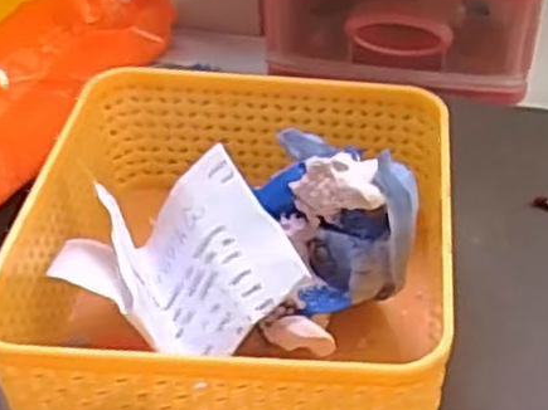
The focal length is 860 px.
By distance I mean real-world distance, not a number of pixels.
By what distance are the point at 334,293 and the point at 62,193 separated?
0.095 m

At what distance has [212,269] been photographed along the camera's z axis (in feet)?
0.954

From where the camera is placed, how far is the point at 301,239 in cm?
29.8

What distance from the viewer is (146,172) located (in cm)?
36.1

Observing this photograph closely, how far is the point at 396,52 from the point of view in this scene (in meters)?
0.408

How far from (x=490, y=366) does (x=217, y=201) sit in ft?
0.365

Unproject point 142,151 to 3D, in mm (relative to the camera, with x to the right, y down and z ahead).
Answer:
(-50, -21, 354)

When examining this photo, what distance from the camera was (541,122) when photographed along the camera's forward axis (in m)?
0.406

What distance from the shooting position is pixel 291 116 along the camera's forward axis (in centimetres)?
33.1

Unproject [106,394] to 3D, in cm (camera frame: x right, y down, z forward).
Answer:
(-4.4, 5.2, 24.8)

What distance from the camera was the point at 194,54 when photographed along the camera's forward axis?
0.453 meters

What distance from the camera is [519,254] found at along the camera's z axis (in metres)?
0.334

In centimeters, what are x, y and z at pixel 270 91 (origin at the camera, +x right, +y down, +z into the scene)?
(0.0, -4.3, 32.7)

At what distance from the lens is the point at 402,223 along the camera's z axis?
268 mm
